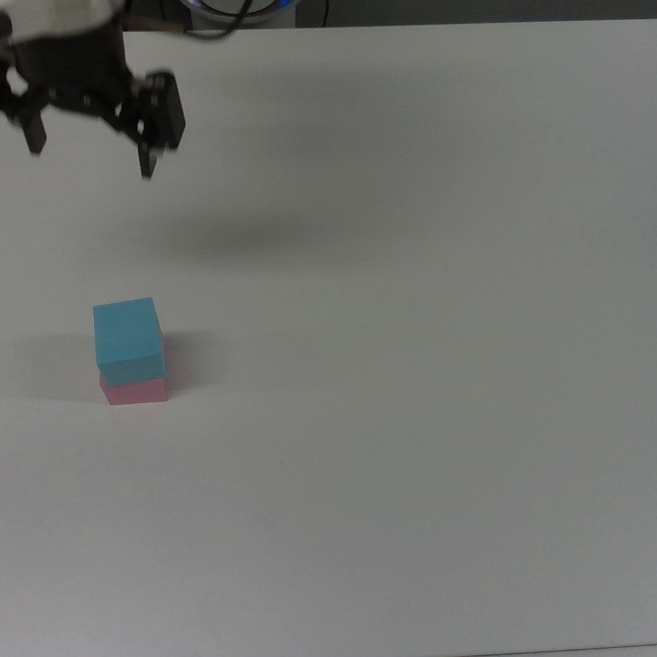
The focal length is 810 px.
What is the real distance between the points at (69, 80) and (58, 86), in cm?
1.0
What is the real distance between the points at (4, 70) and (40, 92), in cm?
3.6
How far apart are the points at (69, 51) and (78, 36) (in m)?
0.013
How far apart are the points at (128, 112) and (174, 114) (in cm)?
3.6
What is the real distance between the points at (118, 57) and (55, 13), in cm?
7.4
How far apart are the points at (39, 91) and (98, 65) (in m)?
0.066
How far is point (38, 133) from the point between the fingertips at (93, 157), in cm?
4.6
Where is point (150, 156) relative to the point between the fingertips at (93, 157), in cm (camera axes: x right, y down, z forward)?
5.1, 0.5, -2.5
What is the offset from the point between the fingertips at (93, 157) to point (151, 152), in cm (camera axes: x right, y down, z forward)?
5.4, 0.3, -3.1
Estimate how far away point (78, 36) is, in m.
0.516
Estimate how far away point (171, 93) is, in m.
0.595
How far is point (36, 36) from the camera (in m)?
0.513
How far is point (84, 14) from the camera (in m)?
0.497
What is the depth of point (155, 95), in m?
0.574
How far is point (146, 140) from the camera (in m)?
0.620
